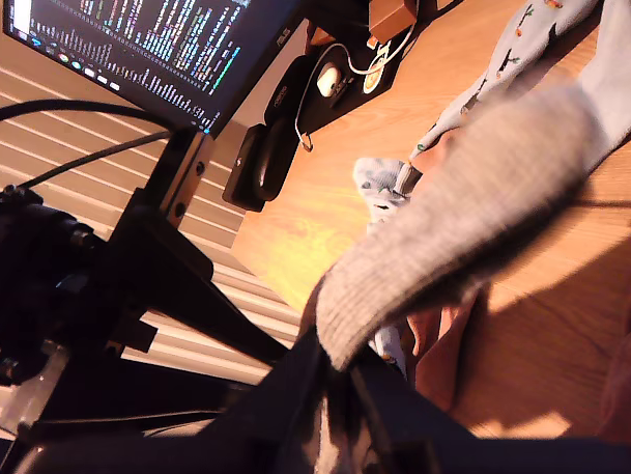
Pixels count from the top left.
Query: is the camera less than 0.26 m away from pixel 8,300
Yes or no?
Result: Yes
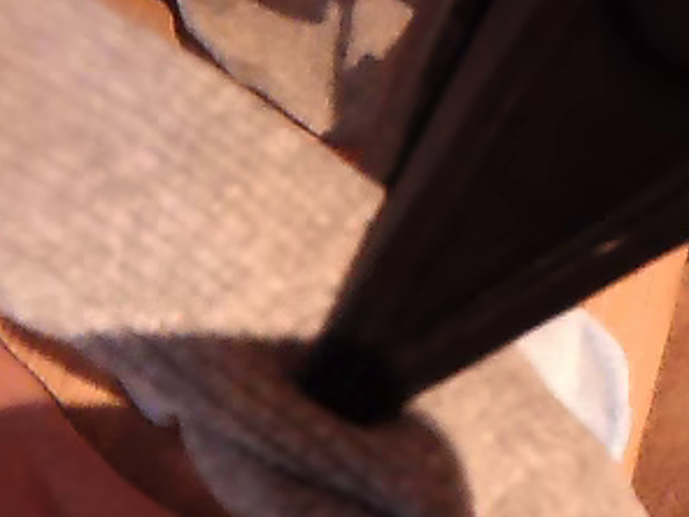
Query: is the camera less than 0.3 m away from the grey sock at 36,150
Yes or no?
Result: Yes
